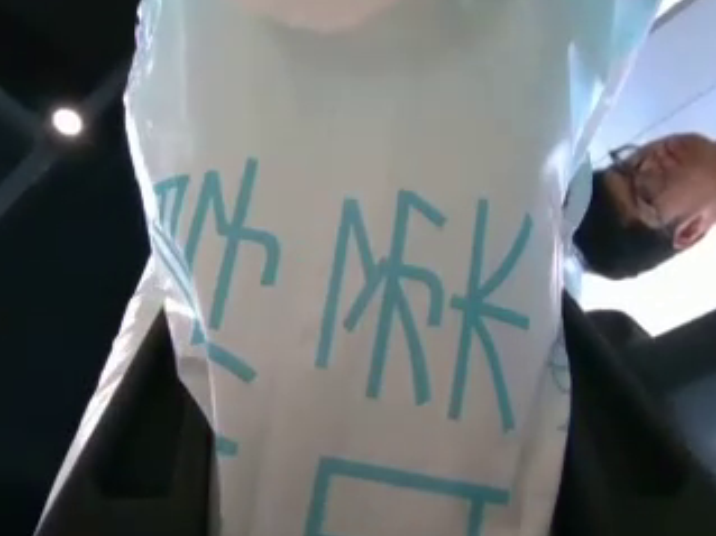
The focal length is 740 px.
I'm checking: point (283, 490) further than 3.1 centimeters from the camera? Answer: yes
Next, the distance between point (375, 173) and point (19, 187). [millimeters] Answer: It comes to 3175 millimeters.
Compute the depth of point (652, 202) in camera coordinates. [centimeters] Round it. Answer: Looks like 129 centimeters.
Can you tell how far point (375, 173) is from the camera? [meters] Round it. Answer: About 0.08 meters.
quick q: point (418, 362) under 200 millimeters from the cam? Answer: yes
